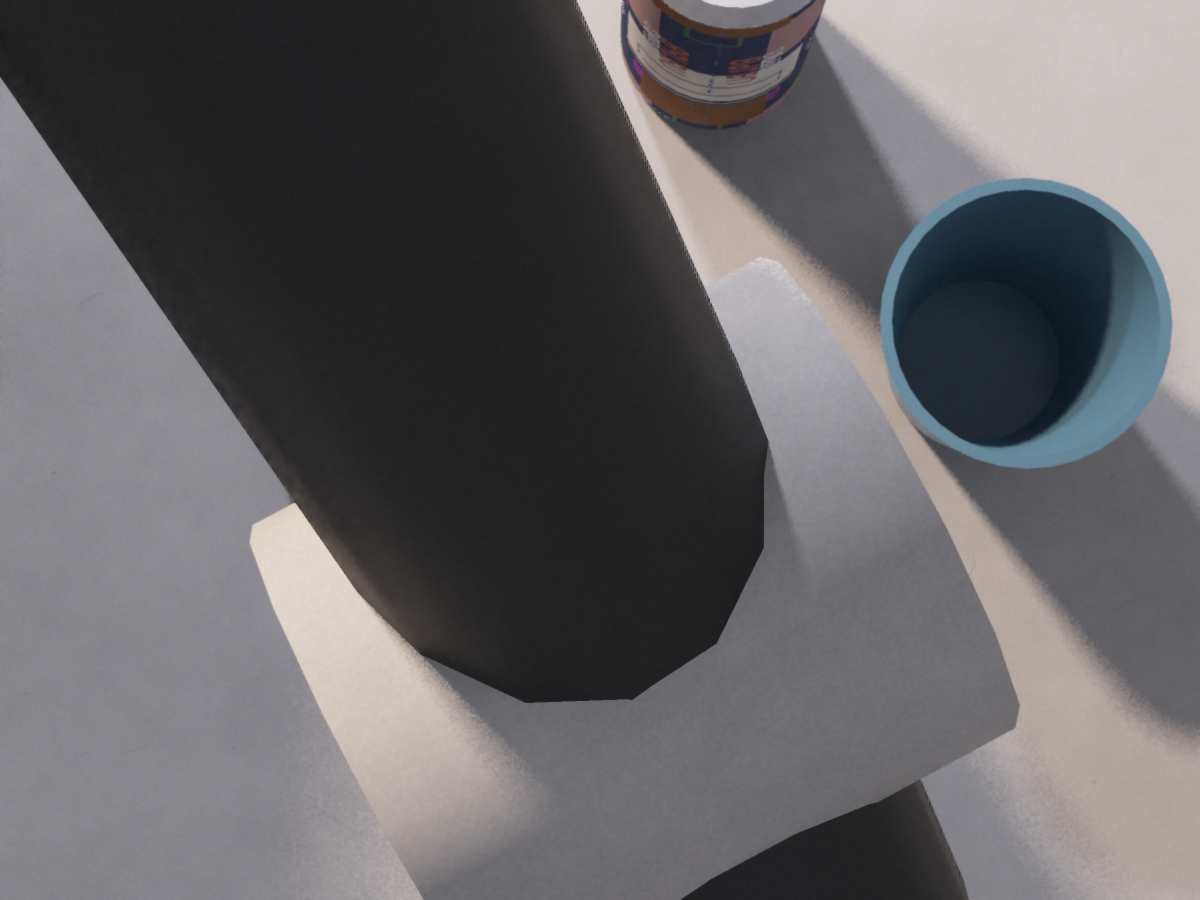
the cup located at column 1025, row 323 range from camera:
0.777 m
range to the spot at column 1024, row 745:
0.772 m
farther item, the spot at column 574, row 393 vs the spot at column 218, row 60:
the spot at column 574, row 393
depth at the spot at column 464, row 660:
0.354 m
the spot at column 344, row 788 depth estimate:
0.771 m
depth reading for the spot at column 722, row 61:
0.692 m
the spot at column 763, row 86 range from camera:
0.733 m
